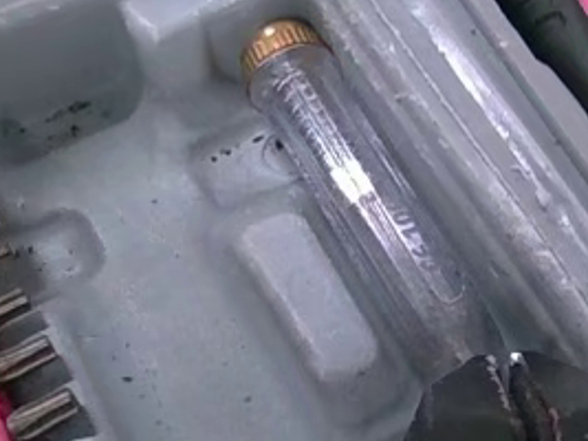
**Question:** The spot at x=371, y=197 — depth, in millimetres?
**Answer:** 114 millimetres

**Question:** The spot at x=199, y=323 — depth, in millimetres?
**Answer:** 113 millimetres

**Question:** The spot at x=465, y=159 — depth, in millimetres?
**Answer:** 110 millimetres

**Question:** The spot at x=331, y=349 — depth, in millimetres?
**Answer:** 107 millimetres

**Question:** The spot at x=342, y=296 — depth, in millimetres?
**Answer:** 110 millimetres

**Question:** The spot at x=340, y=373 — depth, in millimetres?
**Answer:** 106 millimetres

